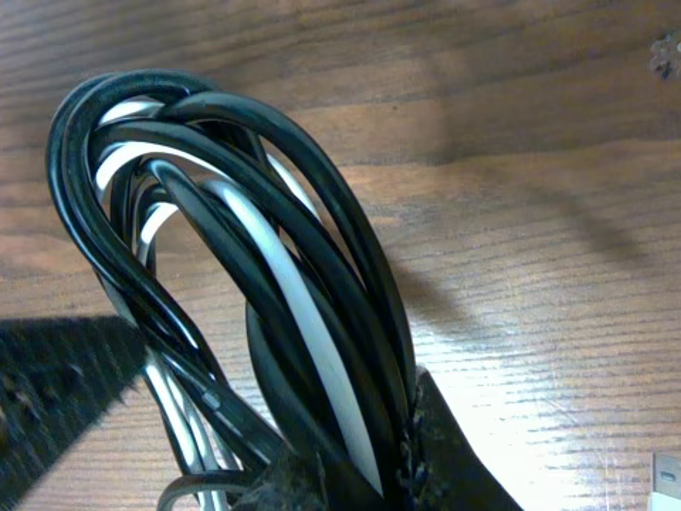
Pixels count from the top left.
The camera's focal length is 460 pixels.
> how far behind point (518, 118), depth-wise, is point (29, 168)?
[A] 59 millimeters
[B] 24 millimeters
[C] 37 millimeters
[A]
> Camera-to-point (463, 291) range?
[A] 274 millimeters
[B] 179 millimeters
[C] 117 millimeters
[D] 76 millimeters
[B]
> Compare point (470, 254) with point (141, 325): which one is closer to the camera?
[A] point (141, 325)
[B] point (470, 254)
[A]
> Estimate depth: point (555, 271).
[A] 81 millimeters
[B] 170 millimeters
[B]
